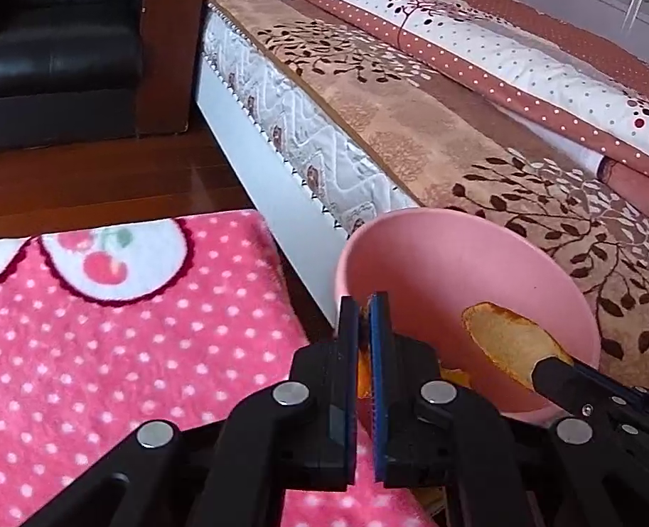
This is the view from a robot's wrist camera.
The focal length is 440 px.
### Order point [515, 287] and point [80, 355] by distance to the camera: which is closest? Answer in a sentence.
Of point [515, 287] and point [80, 355], the lower depth value goes to point [80, 355].

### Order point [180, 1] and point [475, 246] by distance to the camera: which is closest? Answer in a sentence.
Of point [180, 1] and point [475, 246], the lower depth value goes to point [475, 246].

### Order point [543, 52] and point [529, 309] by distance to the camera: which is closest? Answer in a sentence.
Of point [543, 52] and point [529, 309], the lower depth value goes to point [529, 309].

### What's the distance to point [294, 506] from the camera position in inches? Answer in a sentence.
From where the picture was taken, point [294, 506] is about 8.5 inches away.

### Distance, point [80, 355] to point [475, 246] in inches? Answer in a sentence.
The distance of point [80, 355] from point [475, 246] is about 14.0 inches.

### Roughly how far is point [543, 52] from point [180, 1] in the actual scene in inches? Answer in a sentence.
A straight line from point [543, 52] to point [180, 1] would be 38.4 inches long.

